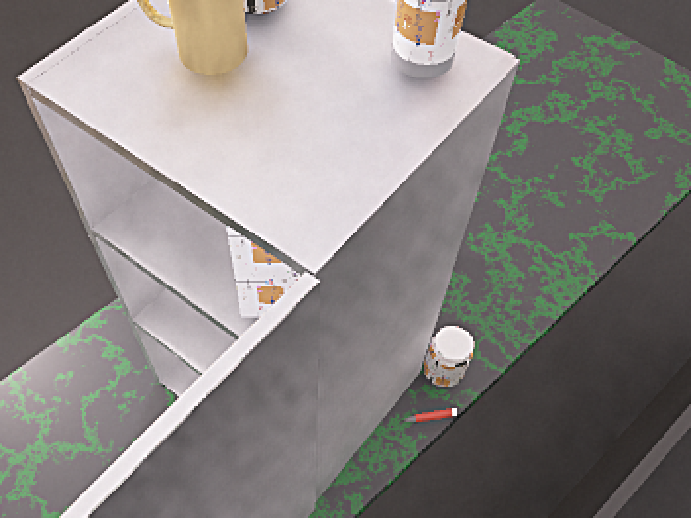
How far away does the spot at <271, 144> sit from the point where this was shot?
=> 59.7 centimeters.
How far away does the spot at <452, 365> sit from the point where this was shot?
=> 112.3 centimeters.
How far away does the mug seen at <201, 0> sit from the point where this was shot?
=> 58.6 centimeters.
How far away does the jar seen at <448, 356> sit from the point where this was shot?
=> 111.3 centimeters.
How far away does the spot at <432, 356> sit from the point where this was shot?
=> 113.6 centimeters.
